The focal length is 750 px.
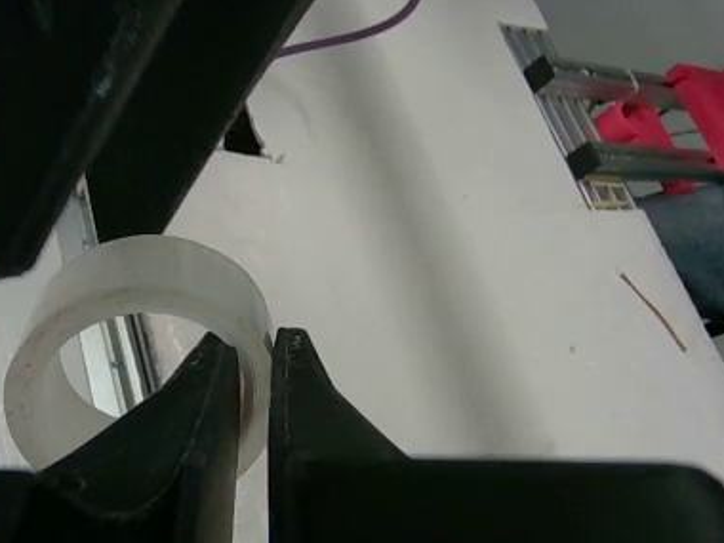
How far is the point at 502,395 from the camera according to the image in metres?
0.578

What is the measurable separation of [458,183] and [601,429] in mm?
239

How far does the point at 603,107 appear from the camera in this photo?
95.0 centimetres

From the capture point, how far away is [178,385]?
0.108 m

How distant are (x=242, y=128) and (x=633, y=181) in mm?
551

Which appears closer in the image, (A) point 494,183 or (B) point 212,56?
(B) point 212,56

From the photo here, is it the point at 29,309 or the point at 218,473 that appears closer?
the point at 218,473

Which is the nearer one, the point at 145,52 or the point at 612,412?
the point at 145,52

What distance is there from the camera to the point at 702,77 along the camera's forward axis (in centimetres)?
100.1

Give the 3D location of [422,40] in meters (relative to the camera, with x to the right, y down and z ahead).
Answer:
(0.059, -0.231, 0.753)

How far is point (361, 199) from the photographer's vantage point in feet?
1.906

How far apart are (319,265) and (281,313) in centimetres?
5.5

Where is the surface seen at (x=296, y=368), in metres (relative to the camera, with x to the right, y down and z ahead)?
(-0.011, 0.015, 0.118)

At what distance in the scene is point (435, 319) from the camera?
0.568 meters

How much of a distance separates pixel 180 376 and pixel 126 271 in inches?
1.02

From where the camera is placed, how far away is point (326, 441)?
8.9cm

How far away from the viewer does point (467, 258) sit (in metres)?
0.634
